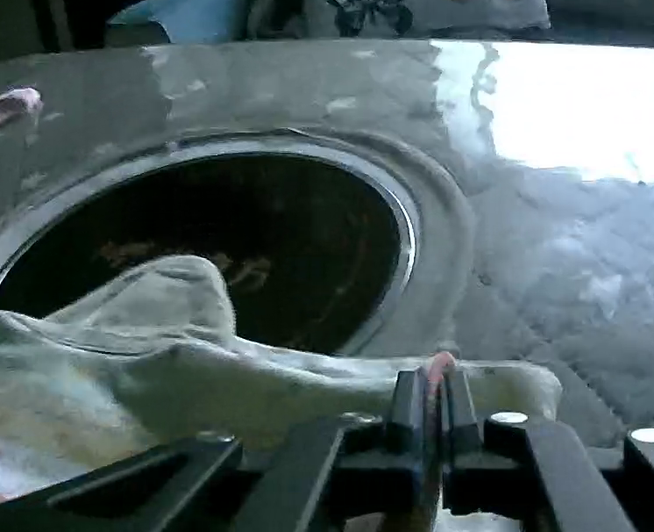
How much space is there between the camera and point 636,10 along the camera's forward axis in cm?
155.1

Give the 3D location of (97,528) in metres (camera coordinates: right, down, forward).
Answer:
(-0.027, 0.029, 0.066)

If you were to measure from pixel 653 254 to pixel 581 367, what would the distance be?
0.08m

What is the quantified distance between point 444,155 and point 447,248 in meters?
0.10

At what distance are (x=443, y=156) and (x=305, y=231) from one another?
0.330 feet

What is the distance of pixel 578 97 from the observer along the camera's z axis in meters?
0.42

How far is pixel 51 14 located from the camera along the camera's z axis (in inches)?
102.51

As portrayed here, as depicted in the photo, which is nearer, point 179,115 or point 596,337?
point 596,337

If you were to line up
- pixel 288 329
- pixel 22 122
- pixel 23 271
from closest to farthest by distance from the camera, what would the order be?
pixel 288 329 → pixel 23 271 → pixel 22 122

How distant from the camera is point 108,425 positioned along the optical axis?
195 millimetres

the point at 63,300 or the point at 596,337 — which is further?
the point at 63,300

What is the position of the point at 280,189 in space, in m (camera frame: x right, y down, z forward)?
(-0.027, -0.045, 0.382)

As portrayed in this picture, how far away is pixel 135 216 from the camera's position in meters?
0.39

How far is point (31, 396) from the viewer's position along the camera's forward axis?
8.96 inches

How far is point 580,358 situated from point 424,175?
16.5 cm

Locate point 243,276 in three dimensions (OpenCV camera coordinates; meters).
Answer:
(-0.041, 0.006, 0.317)

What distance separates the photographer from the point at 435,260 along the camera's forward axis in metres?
0.30

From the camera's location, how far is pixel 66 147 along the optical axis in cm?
49.4

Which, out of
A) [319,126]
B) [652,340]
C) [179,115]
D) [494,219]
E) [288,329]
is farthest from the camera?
[179,115]

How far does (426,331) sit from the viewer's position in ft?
0.86

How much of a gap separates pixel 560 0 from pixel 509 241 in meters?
1.62

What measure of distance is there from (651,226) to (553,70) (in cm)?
22.6

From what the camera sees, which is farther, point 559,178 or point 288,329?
point 559,178
